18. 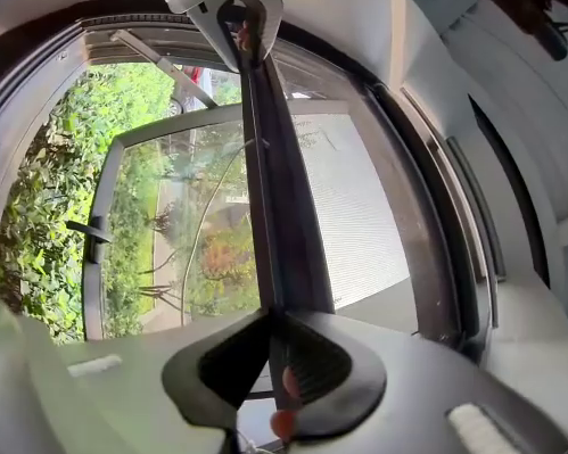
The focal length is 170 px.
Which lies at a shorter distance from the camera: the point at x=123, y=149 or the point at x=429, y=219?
the point at x=429, y=219
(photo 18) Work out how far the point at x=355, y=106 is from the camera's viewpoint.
0.434 metres
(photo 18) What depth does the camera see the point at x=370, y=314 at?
0.318 metres
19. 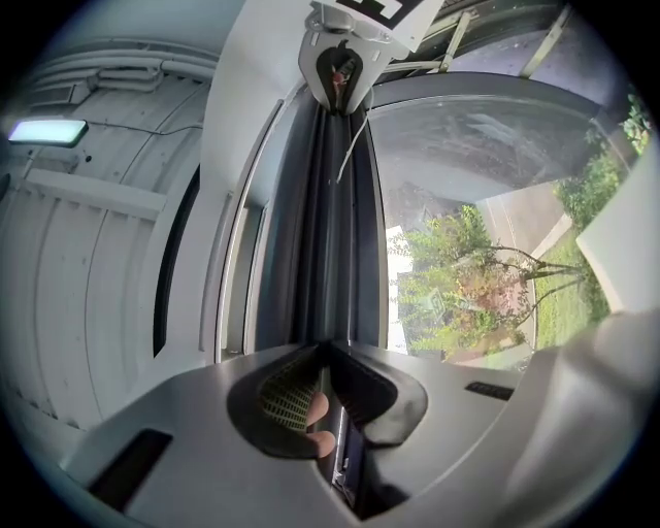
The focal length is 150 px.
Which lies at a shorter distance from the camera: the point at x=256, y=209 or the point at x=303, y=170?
the point at x=303, y=170
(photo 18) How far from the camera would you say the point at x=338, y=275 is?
0.333 metres
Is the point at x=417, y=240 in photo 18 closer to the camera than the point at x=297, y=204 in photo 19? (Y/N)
N
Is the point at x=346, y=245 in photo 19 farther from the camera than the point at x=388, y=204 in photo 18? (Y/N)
N
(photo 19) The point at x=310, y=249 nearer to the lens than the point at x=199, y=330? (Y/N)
Y
